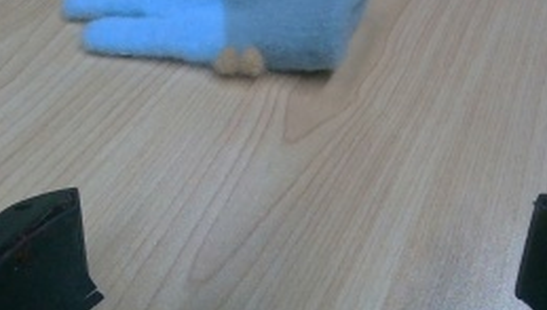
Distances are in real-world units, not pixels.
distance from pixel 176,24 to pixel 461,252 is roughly 5.3 inches
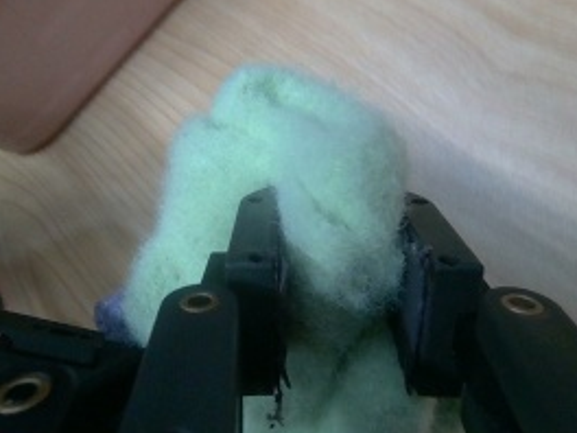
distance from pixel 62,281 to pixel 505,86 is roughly 7.5 inches
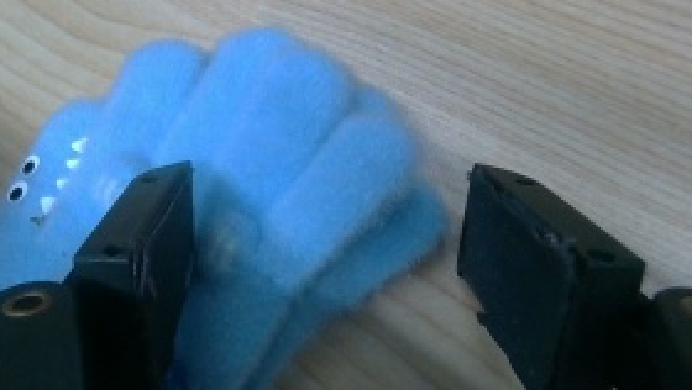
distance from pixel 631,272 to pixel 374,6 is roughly 3.7 inches
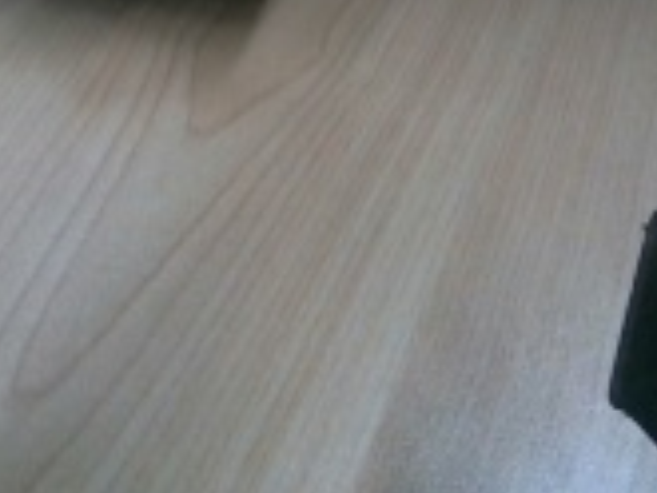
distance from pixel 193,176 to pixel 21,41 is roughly 1.9 inches
